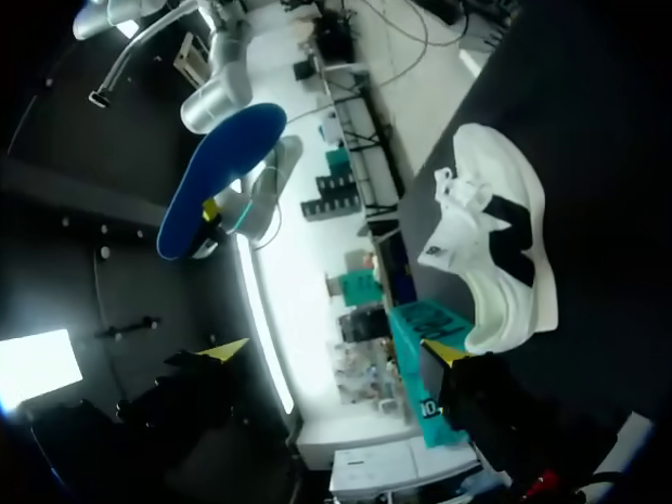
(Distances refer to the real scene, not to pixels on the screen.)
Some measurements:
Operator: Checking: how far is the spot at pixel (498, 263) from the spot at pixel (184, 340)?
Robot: 312.5 cm
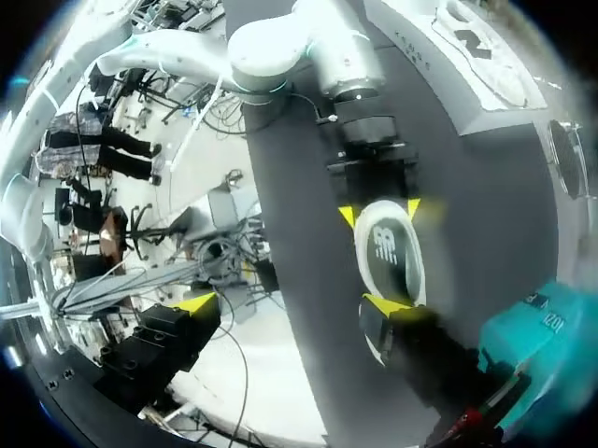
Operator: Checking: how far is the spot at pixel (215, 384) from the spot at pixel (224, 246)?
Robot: 187.5 cm
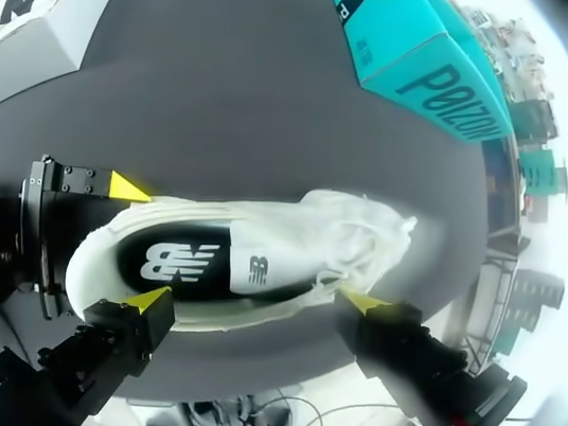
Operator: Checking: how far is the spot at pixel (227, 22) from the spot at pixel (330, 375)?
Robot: 50.1 cm
